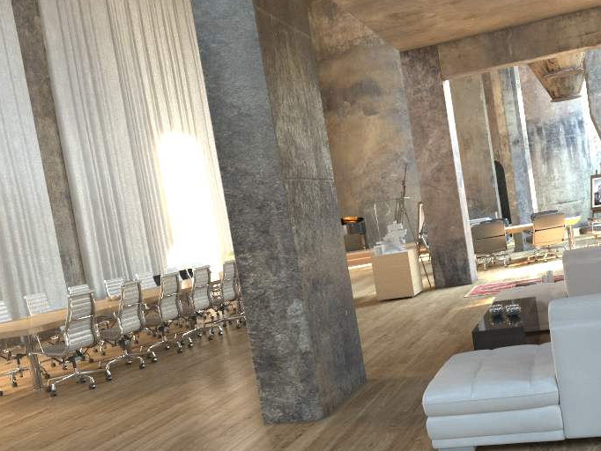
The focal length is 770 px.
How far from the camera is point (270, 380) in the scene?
17.2 feet

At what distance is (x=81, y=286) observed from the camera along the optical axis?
37.7 ft

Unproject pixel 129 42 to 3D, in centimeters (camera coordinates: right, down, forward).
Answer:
(-428, -458, 2035)

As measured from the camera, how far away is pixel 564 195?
24516mm

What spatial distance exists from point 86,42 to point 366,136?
10858 millimetres

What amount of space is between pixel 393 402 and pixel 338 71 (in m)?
22.7

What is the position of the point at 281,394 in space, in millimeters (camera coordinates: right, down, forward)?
(-130, 1153, 5236)

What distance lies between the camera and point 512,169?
17.9 metres

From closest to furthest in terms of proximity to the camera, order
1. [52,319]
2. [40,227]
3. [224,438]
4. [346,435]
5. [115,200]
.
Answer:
[346,435], [224,438], [52,319], [40,227], [115,200]

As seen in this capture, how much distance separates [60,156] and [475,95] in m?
9.74

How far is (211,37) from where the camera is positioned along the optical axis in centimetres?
528

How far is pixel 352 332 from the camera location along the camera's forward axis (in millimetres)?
6041

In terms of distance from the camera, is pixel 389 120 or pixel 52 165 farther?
pixel 389 120

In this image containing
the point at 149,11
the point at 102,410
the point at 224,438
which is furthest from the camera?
the point at 149,11

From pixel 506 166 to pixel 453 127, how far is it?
5.76 meters

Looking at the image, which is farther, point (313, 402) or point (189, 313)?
point (189, 313)

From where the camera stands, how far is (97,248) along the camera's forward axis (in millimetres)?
17413

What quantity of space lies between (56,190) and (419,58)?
27.8 feet

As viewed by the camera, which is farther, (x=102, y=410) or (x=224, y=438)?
(x=102, y=410)

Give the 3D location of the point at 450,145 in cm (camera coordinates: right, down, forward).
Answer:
(240, -127, 1239)

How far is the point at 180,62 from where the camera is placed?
2267cm

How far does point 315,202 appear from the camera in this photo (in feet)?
18.7

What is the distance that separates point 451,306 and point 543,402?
6.25m
